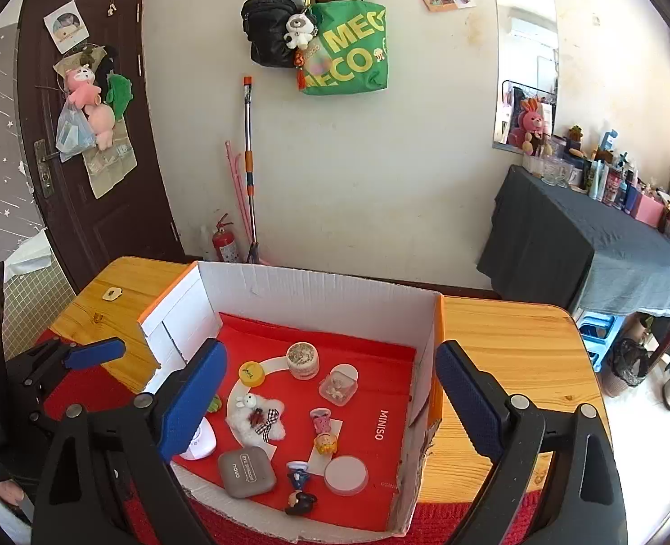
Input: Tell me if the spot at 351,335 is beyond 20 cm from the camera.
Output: yes
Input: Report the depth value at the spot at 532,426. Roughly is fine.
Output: 5 cm
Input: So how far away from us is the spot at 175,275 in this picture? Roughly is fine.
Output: 48 cm
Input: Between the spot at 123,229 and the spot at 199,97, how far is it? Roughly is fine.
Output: 80 cm
